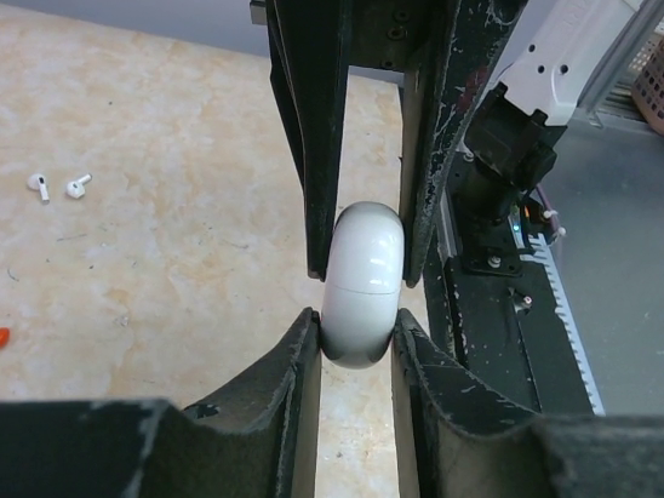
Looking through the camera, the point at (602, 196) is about 625 mm away.
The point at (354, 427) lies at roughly 367 mm from the camera.
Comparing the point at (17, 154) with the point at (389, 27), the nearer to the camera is the point at (389, 27).
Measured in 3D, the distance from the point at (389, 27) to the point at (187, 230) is 354 mm.
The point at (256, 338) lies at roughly 401 mm from the camera.
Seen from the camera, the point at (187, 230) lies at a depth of 460 mm.
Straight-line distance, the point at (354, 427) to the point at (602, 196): 483 mm.
